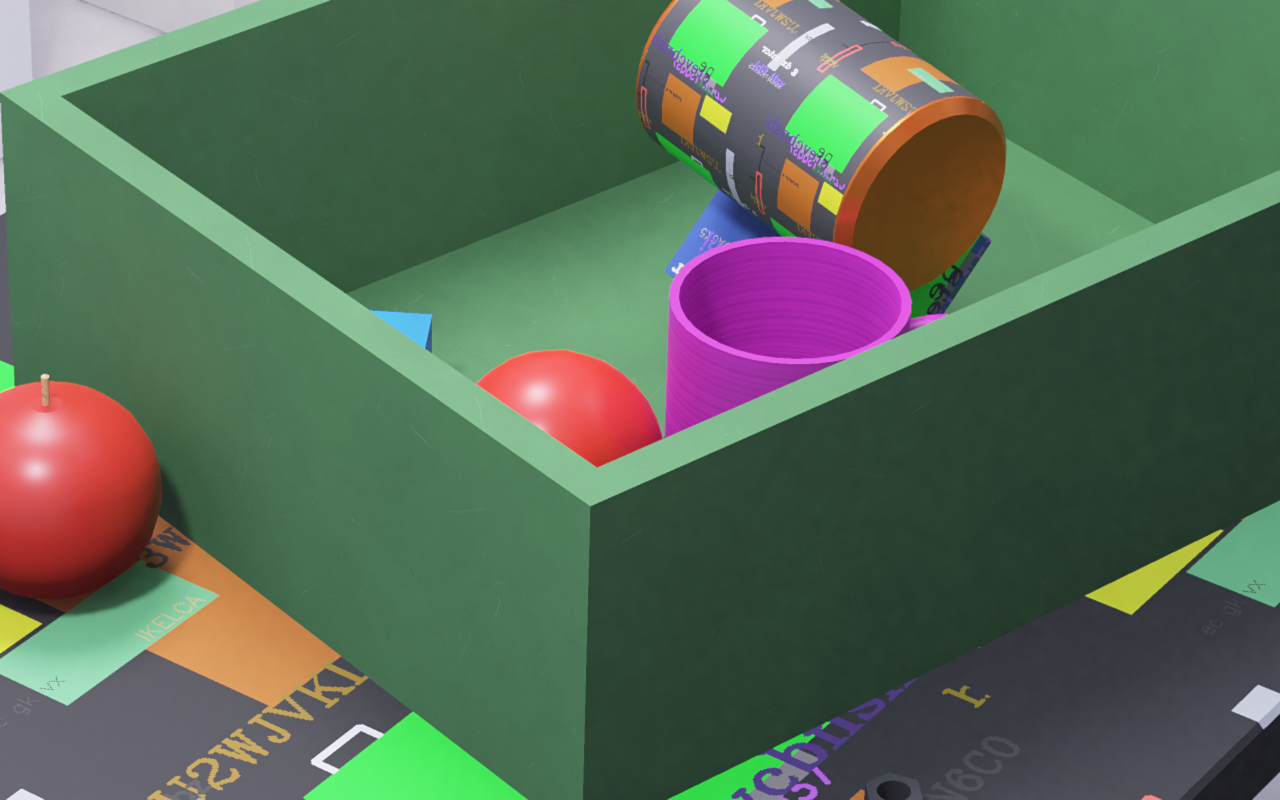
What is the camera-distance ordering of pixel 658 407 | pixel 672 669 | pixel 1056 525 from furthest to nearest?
1. pixel 658 407
2. pixel 1056 525
3. pixel 672 669

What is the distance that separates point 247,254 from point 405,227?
8.43 inches

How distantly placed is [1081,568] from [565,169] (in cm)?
28.7

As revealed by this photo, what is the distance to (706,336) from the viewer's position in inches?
60.33

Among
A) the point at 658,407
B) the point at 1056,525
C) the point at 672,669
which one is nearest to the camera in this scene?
the point at 672,669

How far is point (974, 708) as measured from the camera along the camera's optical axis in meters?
1.534

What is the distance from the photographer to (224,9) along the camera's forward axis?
3089 millimetres

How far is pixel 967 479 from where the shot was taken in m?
1.519

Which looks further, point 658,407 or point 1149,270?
point 658,407

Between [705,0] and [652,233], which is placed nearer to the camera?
[705,0]

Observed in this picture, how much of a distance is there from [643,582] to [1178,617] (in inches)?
8.68

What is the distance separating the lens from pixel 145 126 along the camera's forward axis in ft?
5.339

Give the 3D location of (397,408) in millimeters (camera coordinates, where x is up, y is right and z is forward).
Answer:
(-3, -72, 1472)

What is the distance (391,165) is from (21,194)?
0.153 metres

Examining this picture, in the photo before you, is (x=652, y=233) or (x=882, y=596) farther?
(x=652, y=233)

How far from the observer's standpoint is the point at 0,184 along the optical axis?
2972 mm

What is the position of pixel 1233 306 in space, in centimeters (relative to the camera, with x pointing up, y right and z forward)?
(3.0, 18.8, 157.0)

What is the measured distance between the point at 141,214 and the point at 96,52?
157.8cm

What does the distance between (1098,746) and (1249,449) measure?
0.141 metres

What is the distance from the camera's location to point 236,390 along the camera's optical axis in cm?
154.4

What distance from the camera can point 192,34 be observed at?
163.4 cm

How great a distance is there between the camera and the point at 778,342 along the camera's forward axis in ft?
5.255

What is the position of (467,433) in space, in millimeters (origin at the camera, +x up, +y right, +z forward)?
(-10, -50, 1446)
